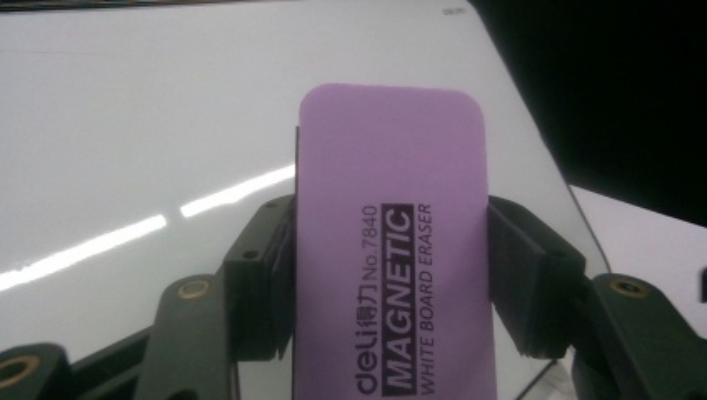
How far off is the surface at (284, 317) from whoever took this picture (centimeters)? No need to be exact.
8 centimetres or so.

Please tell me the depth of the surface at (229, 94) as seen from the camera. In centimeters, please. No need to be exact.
About 20 centimetres from the camera.

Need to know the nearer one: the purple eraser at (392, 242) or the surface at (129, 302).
The closer one is the purple eraser at (392, 242).

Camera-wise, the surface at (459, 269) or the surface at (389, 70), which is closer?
The surface at (459, 269), it seems.

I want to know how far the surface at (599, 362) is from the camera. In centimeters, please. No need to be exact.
Its depth is about 6 centimetres.

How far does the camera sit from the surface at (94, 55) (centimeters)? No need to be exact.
18 centimetres from the camera.

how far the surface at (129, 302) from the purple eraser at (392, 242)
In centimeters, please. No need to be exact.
I'd say 13 centimetres.

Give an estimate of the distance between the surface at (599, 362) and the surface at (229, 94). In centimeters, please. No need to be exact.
About 20 centimetres apart.

